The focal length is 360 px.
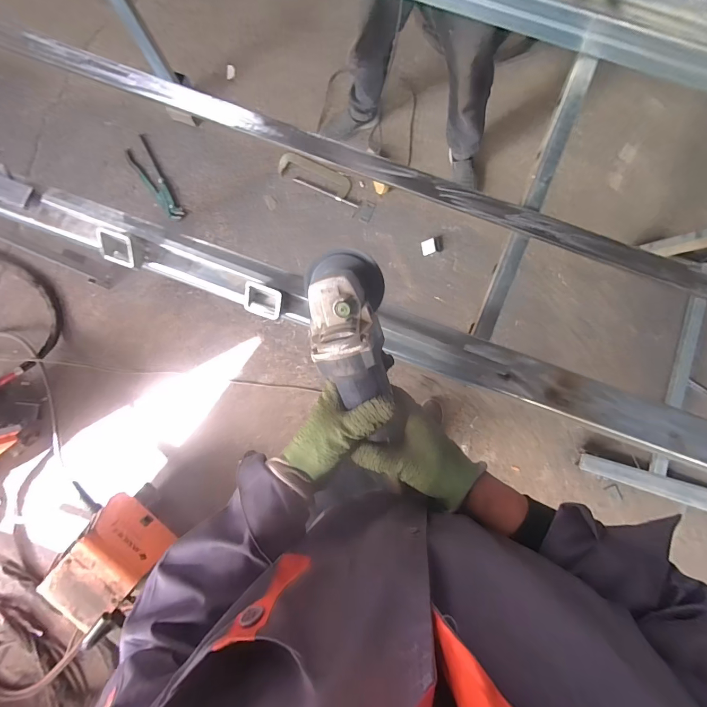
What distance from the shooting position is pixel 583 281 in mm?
1535

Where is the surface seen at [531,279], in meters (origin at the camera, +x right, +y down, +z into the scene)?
(0.758, -0.316, 1.552)

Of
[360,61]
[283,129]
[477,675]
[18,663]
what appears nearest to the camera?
[477,675]

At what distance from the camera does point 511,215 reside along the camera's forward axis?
738mm

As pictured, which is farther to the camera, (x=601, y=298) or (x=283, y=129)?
(x=601, y=298)

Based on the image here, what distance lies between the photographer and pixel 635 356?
1513 mm

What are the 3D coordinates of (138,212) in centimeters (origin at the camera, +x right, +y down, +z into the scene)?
(-95.8, -62.9, 161.7)

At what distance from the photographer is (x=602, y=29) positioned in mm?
763

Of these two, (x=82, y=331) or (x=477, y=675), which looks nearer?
(x=477, y=675)

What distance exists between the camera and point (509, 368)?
64.0 centimetres

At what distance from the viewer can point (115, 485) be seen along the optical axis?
1.398m

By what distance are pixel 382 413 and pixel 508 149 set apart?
84.26 inches

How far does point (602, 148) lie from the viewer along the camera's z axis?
1654 millimetres

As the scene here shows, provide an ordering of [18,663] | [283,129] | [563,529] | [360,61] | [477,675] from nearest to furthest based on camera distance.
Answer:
[477,675], [563,529], [283,129], [360,61], [18,663]

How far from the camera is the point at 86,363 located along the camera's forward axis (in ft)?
4.900

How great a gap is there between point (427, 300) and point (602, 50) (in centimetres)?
87.2

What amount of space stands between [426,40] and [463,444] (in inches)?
68.73

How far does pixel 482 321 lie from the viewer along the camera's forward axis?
738 mm

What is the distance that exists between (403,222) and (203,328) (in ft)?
3.207

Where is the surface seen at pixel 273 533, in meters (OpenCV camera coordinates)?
(-0.081, 0.182, 0.368)

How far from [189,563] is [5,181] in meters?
0.797

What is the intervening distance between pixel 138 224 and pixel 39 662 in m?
1.857
